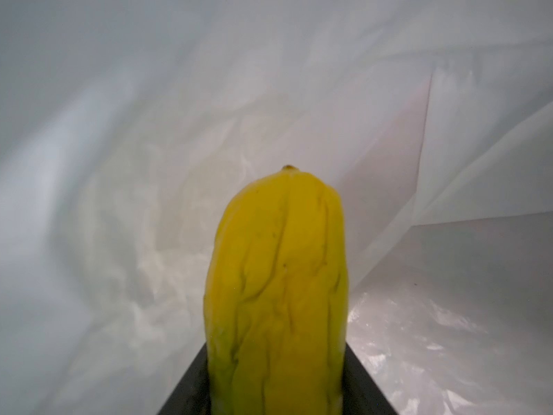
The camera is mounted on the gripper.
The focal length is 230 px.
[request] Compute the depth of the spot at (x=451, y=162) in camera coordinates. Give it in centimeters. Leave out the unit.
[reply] 14.7
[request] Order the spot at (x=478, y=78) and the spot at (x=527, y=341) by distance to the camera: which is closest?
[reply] spot at (x=527, y=341)
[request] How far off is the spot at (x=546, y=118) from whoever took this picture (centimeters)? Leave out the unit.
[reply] 12.5
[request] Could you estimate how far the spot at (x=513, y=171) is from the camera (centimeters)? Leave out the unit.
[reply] 13.0
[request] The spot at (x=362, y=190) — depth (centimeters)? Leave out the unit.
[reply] 17.8
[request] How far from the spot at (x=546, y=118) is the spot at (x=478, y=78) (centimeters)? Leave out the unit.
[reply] 4.0
